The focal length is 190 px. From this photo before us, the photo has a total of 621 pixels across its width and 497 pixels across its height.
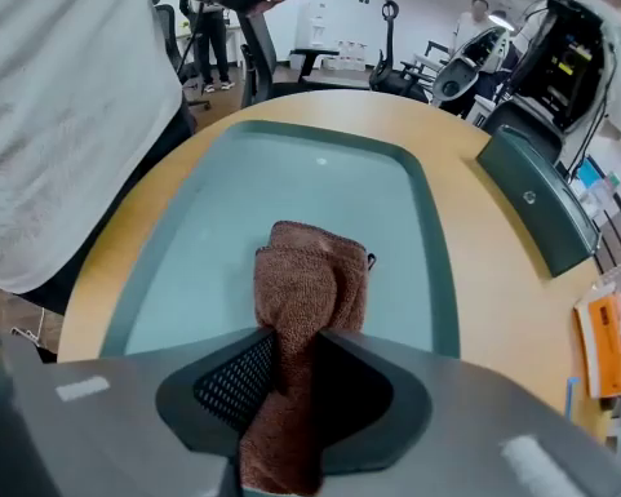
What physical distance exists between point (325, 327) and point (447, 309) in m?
0.10

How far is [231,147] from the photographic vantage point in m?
0.20

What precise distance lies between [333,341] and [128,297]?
14.5cm

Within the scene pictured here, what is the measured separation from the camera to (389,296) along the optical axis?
139 millimetres

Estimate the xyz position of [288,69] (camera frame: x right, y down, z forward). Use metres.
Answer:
(-0.308, -2.782, 2.303)

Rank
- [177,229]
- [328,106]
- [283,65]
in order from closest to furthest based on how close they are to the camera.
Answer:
1. [177,229]
2. [328,106]
3. [283,65]

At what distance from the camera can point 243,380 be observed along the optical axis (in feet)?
0.26

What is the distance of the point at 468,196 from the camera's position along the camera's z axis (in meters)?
0.21

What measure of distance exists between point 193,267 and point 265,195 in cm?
8.8

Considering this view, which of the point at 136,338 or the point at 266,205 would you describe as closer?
the point at 136,338

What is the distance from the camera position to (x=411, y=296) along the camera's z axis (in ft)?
0.46

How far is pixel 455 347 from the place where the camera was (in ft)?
0.40

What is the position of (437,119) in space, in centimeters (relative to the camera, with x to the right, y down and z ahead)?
(28.4, -27.9, 33.6)

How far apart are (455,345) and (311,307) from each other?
0.378 ft

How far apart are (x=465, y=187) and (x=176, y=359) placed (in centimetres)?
33.6

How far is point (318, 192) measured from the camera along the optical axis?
0.586ft

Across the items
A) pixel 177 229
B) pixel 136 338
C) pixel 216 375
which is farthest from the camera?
pixel 177 229

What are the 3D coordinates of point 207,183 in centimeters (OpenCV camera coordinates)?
(-10.1, -6.3, 16.9)

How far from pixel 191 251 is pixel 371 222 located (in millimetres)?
153

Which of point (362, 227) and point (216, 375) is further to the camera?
point (362, 227)

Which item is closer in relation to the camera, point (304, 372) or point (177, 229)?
point (304, 372)

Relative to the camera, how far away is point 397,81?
143.2 centimetres

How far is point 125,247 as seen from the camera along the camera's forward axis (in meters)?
0.13
